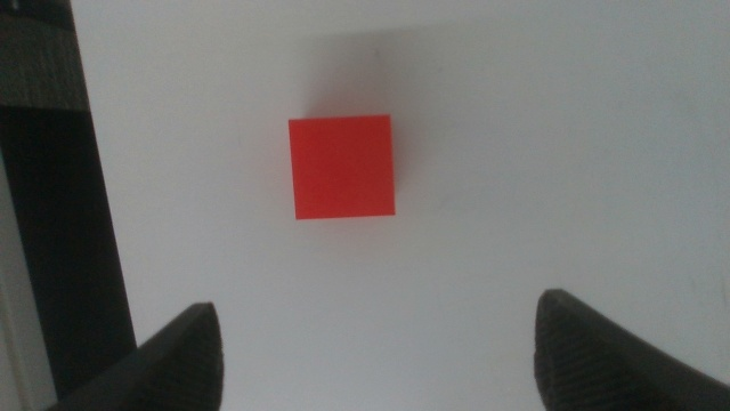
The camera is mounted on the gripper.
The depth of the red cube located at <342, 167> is 24.5 cm.
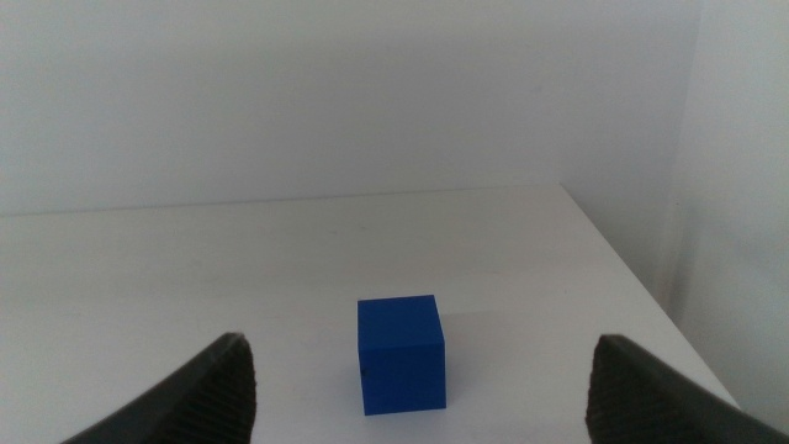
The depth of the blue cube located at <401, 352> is 31.4 cm.
